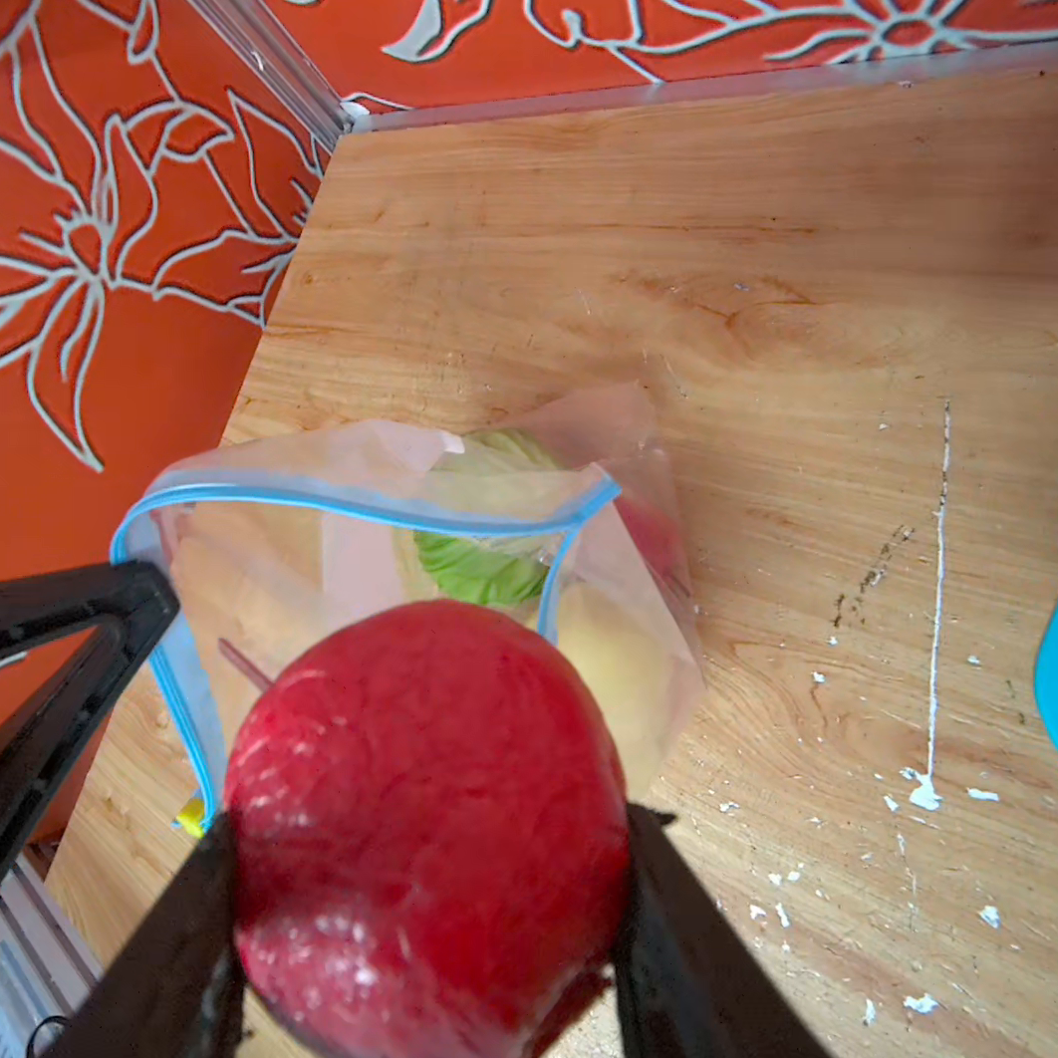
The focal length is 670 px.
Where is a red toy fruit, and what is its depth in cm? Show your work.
Pixel: (425, 766)
Endpoints: (238, 853), (624, 827)
Size in the image = sqrt((624 - 238)^2 + (853 - 827)^2) = 387 px
Actual size ≈ 4.8 cm
Distance = focal length * actual size / size in the image = 670 * 4.8 / 387 = 8.3 cm
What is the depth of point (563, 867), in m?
0.079
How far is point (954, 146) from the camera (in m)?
0.374
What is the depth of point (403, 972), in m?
0.074
